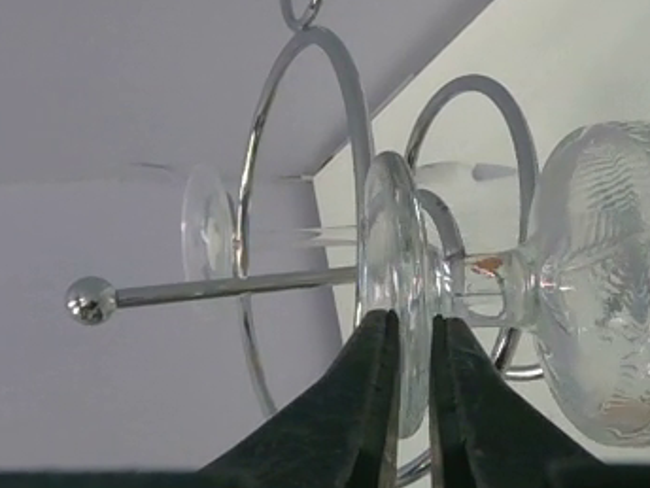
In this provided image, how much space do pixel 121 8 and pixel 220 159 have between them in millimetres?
273

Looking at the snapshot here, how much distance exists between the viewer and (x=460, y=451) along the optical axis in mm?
84

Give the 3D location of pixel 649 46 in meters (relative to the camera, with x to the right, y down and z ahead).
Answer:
(0.180, -0.110, 0.434)

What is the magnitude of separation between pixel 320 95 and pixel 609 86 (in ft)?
0.954

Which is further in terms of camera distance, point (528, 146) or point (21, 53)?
point (21, 53)

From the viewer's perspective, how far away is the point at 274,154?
802 millimetres

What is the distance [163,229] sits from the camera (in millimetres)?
799

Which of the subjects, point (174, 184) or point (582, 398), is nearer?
point (582, 398)

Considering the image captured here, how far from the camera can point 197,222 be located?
338 millimetres

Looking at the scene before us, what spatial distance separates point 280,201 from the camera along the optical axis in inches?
33.69

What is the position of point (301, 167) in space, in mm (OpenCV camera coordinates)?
(-22, -79, 849)

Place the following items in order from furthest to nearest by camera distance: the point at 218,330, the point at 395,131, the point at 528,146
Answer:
1. the point at 218,330
2. the point at 395,131
3. the point at 528,146

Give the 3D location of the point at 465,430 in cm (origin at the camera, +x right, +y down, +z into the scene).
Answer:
(1.6, 2.1, 9.0)

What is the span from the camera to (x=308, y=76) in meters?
0.663

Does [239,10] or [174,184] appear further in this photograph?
[174,184]

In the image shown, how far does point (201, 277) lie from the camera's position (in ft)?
1.120

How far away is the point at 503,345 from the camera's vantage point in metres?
0.157

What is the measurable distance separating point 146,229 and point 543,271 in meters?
0.672

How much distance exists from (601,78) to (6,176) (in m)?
0.517

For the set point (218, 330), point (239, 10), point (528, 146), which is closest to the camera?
point (528, 146)

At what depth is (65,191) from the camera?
2.538 feet

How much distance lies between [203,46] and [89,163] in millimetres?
209

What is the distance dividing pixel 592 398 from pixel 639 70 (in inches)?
13.54
